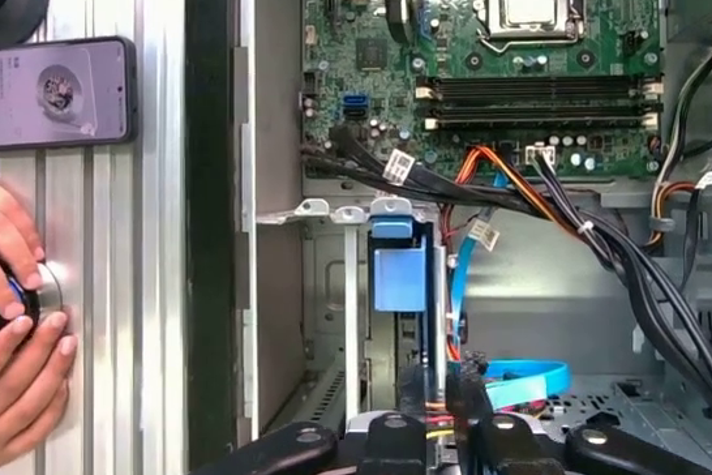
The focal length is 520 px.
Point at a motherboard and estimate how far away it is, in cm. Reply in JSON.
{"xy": [481, 9], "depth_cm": 35.3}
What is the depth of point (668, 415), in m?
0.325
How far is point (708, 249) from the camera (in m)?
0.286
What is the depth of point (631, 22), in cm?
34.8
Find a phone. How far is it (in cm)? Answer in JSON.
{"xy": [59, 93], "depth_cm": 38.2}
